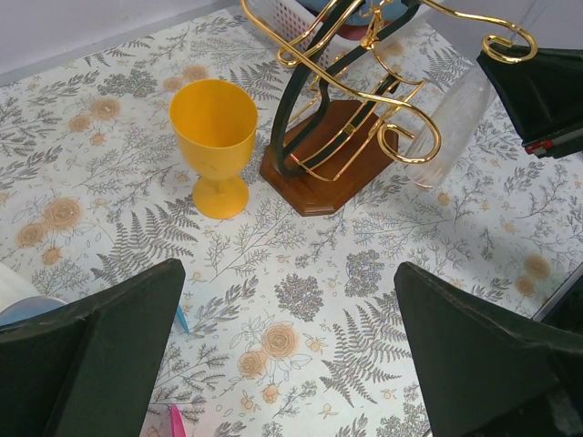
- Which is nearer to the camera, would you say: the point at (143,320) or the point at (328,188)?
- In this photo, of the point at (143,320) and the point at (328,188), the one closer to the camera is the point at (143,320).
- In terms of distance to the camera, which is greater: the point at (535,196) or the point at (168,368)?
- Of the point at (535,196) and the point at (168,368), the one with the larger depth is the point at (535,196).
- In three-dimensional space, how far apart are the point at (168,368) and the point at (421,317)?
- The Euclidean distance from the point at (168,368) to the point at (421,317) measures 34.8 centimeters.
- Ranking the point at (38,38) and the point at (179,335) by distance from the camera, which comes out farther?
- Checking the point at (38,38) against the point at (179,335), the farther from the camera turns out to be the point at (38,38).
- Let me check the distance from the point at (535,196) to the point at (179,335).
- In the real scene, the point at (535,196) and the point at (179,335) are separated by 56.7 centimeters, point to point.
- I need the actual distance from the point at (38,38) to the point at (143,320), not the on-screen one.
- From the point at (38,38) to the point at (143,320) it is 60.8 centimeters.
- Would you say the point at (421,317) lies more than 20 centimeters from where the camera is?
- No.
